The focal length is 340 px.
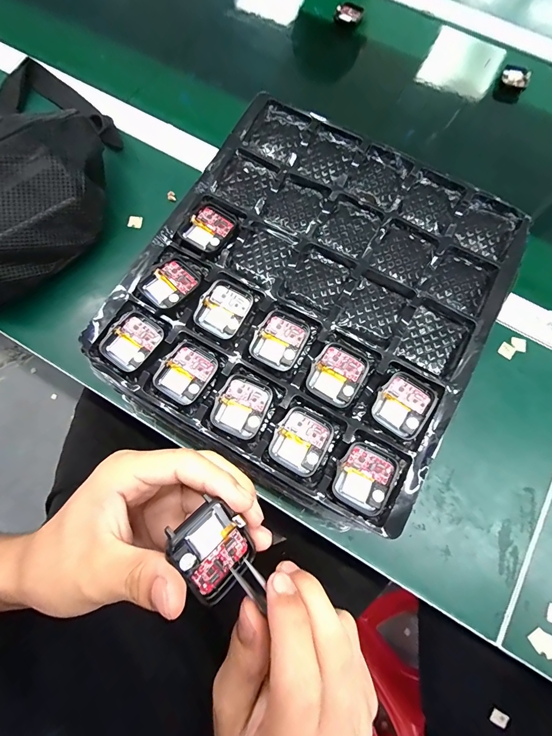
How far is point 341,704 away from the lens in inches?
5.95

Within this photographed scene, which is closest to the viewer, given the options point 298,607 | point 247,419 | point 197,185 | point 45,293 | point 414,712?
point 298,607

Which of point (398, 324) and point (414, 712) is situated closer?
point (398, 324)

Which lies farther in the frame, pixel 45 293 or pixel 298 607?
pixel 45 293

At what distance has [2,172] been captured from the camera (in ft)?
1.083

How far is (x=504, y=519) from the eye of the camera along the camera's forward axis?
333 mm

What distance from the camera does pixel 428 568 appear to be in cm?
32.1

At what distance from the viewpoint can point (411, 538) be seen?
12.86 inches

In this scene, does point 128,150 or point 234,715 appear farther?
point 128,150

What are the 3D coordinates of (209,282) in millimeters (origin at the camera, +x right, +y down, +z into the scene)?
(-53, -68, 268)

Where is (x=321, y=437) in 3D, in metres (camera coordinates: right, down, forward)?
(0.032, 0.050, 0.243)

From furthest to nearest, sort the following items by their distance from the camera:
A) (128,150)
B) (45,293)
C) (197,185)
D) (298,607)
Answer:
1. (128,150)
2. (45,293)
3. (197,185)
4. (298,607)

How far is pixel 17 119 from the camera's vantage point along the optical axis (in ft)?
1.110

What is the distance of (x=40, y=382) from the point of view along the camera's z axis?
3.548 feet

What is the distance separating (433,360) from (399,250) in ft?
0.320

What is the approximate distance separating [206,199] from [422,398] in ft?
0.785

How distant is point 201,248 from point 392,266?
15.7 centimetres

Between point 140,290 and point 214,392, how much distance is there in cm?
10.1

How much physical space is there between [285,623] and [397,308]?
0.218 m

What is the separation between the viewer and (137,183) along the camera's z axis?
43.9 cm

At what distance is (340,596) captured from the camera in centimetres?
47.6

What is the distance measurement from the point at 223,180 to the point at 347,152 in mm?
115

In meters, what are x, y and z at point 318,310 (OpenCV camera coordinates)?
(0.033, -0.045, 0.264)
